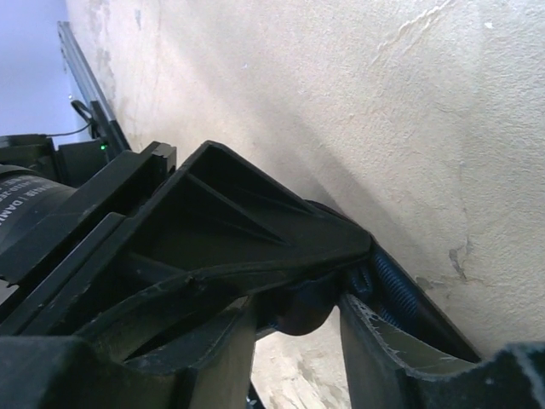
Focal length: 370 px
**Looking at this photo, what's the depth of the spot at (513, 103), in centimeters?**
10.0 centimeters.

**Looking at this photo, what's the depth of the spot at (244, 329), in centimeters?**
11.3 centimeters.

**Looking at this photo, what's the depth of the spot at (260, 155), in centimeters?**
22.3 centimeters.

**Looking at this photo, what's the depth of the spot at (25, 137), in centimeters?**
46.9 centimeters.

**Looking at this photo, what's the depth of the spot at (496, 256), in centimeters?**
11.4 centimeters.

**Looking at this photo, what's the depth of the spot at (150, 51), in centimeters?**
34.3 centimeters.

